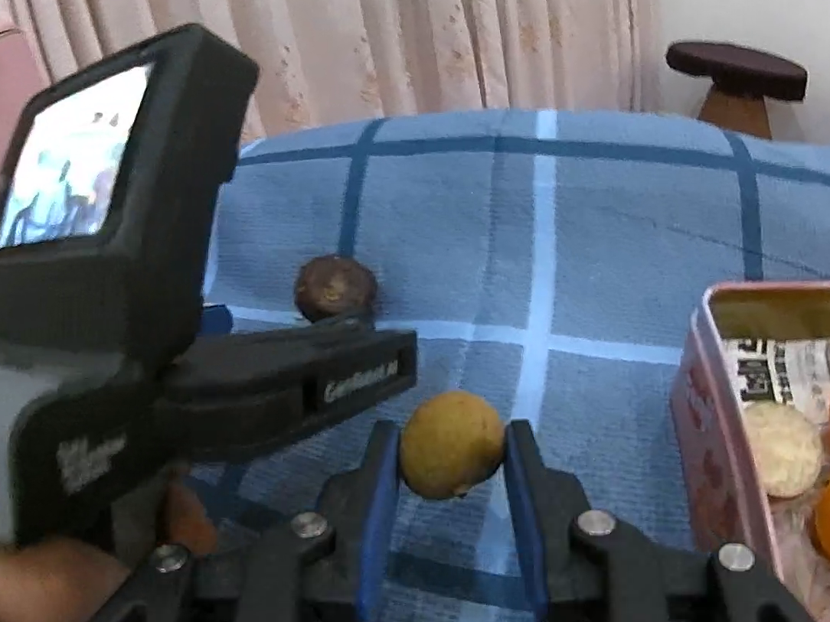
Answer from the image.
After the wrist spins the camera 360 degrees about its viewing axis, where does the metal tin at pixel column 727, row 500 appear, right or left? -> Right.
If the two objects were slid sideways until they lined up along the camera's line of sight, which would be blocked from view, the small yellow-green round fruit at pixel column 455, row 431 or the dark fruit at pixel column 331, row 286? -> The dark fruit.
Suppose the dark fruit at pixel column 331, row 286 and the small yellow-green round fruit at pixel column 455, row 431 were aligned directly in front of the lens, one behind the other. Which would hide the other, the dark fruit at pixel column 331, row 286 or the small yellow-green round fruit at pixel column 455, row 431? -> The small yellow-green round fruit.
If a crop mistakenly cut the part of the metal tin at pixel column 727, row 500 out of the photo, which half was removed, right or left? -> Right.
